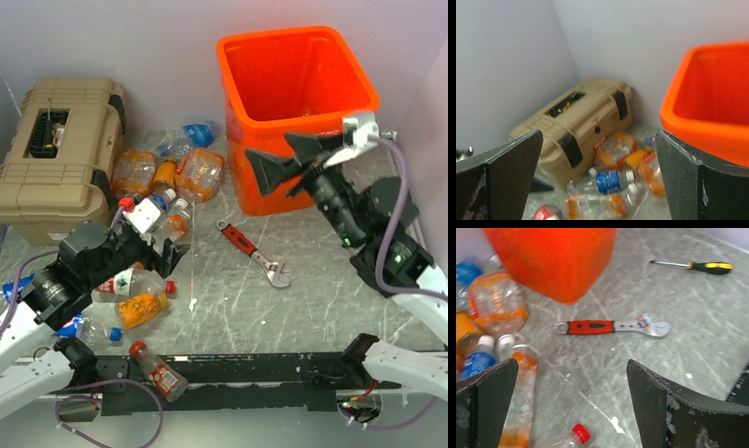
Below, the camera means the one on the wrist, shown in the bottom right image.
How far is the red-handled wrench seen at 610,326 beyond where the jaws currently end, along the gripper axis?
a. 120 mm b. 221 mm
b.

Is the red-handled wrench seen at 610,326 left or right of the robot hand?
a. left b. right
b.

